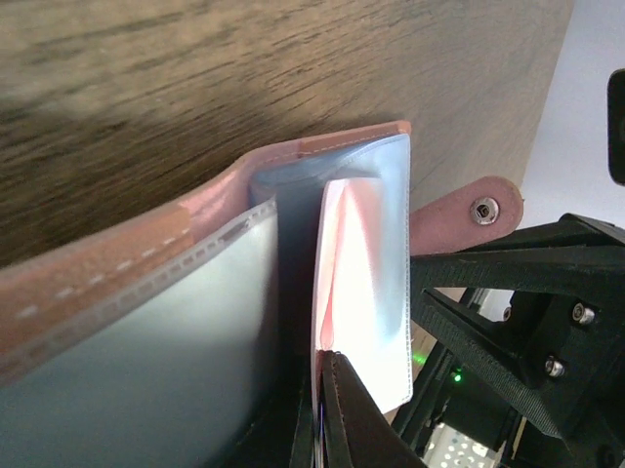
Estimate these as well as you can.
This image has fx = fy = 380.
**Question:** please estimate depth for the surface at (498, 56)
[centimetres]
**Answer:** The surface at (498, 56) sits about 19.8 cm away.

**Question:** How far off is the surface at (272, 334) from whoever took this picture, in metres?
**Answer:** 0.085 m.

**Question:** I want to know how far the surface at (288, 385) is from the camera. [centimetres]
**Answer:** Somewhere near 7.4 cm.

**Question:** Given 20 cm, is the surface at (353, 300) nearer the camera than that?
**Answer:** Yep.

